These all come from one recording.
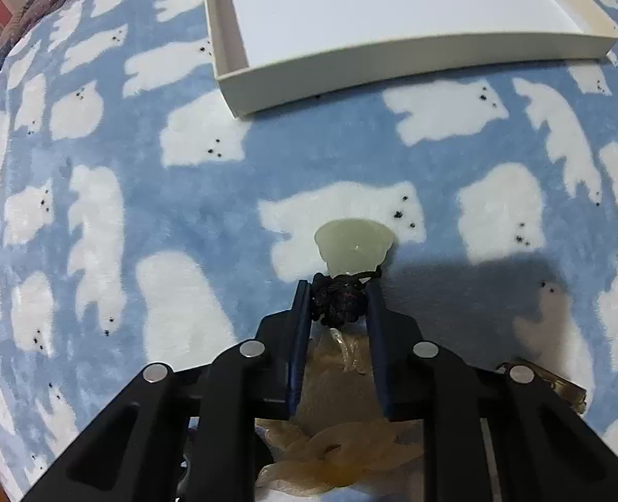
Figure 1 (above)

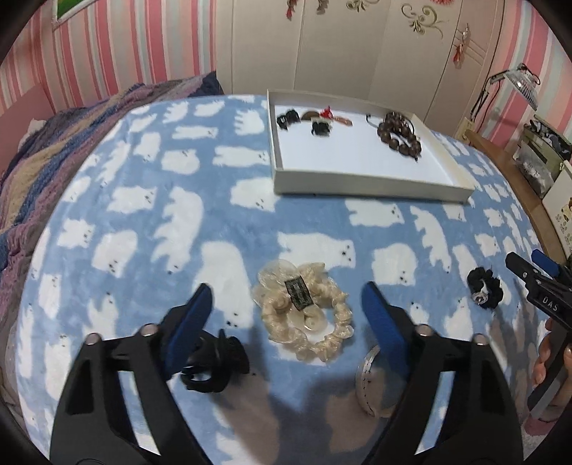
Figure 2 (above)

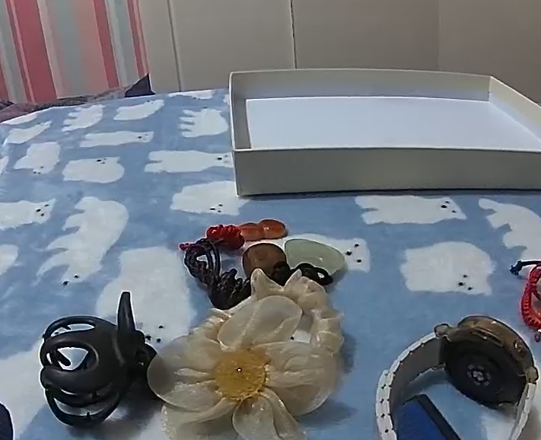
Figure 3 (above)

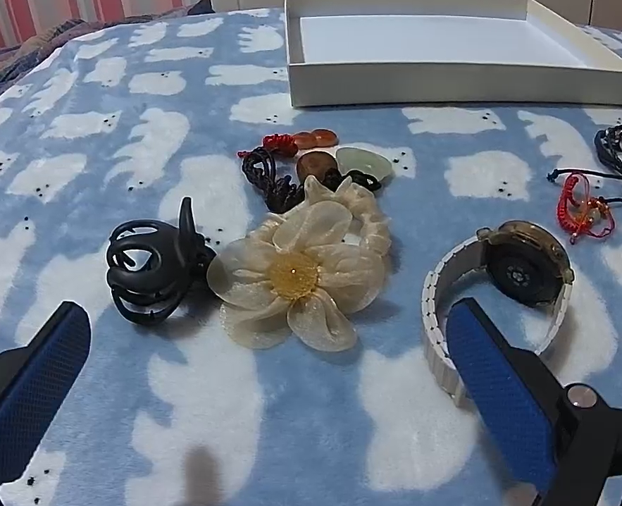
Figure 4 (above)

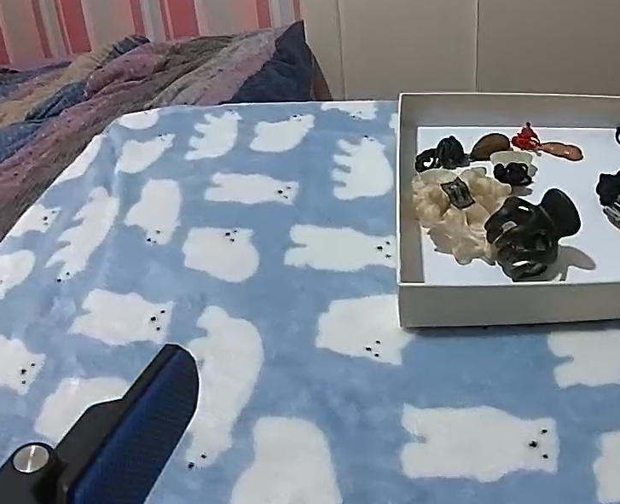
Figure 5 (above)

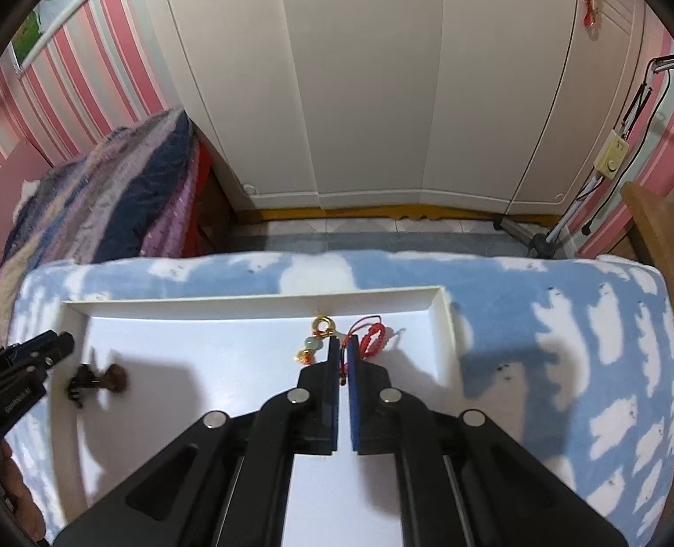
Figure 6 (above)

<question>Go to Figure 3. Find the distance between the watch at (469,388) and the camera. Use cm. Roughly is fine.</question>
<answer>18 cm.</answer>
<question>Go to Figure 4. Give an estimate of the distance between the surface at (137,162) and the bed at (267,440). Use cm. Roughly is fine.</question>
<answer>It's about 20 cm.</answer>
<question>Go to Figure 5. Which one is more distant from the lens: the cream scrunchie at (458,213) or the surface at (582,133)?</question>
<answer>It's the surface at (582,133).</answer>
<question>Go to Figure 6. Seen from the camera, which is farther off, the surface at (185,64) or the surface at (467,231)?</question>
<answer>The surface at (467,231), by depth.</answer>
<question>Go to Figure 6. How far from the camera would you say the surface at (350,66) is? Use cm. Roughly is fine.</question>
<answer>Approximately 58 cm.</answer>
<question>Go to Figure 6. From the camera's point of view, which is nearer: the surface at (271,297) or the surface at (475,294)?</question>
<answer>The surface at (271,297), by the look of it.</answer>
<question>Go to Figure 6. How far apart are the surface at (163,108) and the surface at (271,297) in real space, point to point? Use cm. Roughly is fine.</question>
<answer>Just about 174 cm.</answer>
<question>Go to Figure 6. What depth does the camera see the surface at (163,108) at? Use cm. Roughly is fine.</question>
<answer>About 115 cm.</answer>
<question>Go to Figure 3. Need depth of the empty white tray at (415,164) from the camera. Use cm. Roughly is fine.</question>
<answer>The empty white tray at (415,164) sits about 33 cm away.</answer>
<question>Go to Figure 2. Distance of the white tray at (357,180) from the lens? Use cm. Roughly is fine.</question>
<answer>Depth: 23 cm.</answer>
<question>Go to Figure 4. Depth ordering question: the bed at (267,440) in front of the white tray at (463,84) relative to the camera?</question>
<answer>yep</answer>
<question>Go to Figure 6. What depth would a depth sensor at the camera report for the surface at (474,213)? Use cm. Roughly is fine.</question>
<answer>110 cm from the camera.</answer>
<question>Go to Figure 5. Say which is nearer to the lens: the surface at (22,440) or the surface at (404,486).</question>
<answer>That's the surface at (404,486).</answer>
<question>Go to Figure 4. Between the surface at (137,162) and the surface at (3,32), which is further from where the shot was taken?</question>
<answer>The farther one is the surface at (3,32).</answer>
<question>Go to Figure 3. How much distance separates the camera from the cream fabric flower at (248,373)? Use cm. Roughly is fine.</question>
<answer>Somewhere near 17 cm.</answer>
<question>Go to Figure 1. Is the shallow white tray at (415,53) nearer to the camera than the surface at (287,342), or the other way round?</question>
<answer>The surface at (287,342) is in front.</answer>
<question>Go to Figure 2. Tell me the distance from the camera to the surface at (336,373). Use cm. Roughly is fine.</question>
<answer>15 cm.</answer>
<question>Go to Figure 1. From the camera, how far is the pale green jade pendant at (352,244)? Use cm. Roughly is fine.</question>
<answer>Roughly 14 cm from the viewpoint.</answer>
